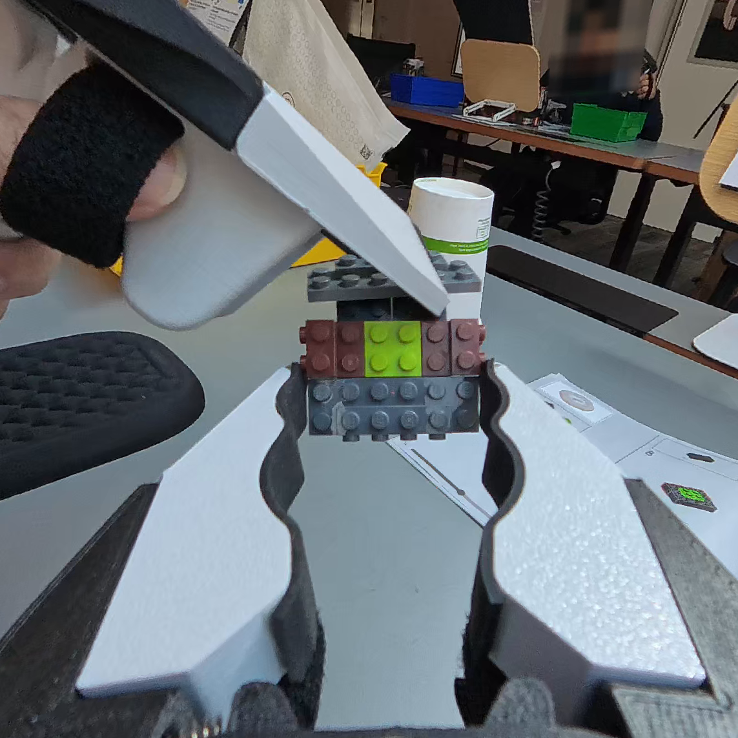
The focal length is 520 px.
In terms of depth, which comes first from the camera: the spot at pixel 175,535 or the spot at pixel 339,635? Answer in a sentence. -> Looking at the spot at pixel 175,535 and the spot at pixel 339,635, the camera sits closer to the spot at pixel 175,535.
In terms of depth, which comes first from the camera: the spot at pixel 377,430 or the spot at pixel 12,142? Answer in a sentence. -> Looking at the spot at pixel 377,430 and the spot at pixel 12,142, the camera sits closer to the spot at pixel 12,142.
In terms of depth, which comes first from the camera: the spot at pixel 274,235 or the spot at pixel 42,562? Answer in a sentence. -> Looking at the spot at pixel 274,235 and the spot at pixel 42,562, the camera sits closer to the spot at pixel 274,235.
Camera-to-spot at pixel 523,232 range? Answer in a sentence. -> The estimated depth of the spot at pixel 523,232 from the camera is 84.0 inches.
